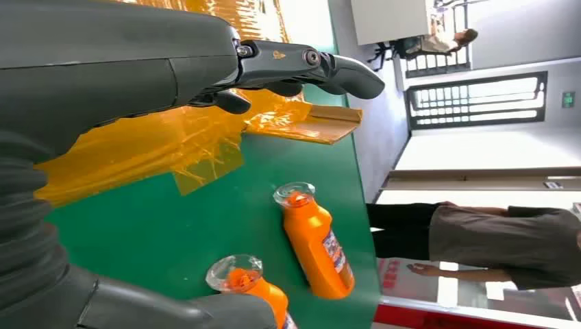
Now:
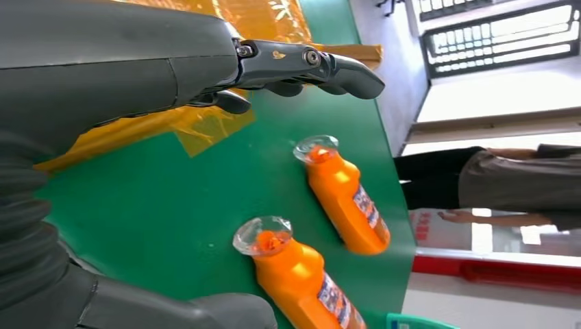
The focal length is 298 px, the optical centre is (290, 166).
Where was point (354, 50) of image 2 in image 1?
[338, 112]
